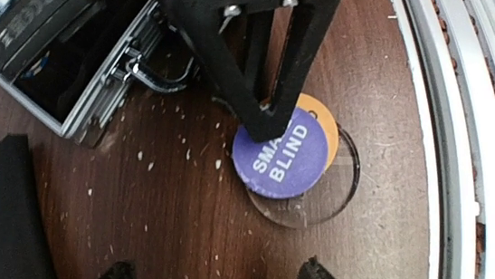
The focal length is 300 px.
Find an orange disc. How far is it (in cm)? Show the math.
Pixel: (325, 124)
Edges: (308, 94), (335, 157)
Span in the image = √((335 − 308)² + (157 − 94)²) = 69 px
Real span ≈ 3.5 cm
Distance from the camera = focal length × real span / span in the image = 300 × 3.5 / 69 = 15.2 cm
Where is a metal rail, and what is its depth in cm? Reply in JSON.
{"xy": [450, 122], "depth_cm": 14.1}
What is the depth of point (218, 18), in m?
0.094
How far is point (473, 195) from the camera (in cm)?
12.4
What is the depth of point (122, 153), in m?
0.182
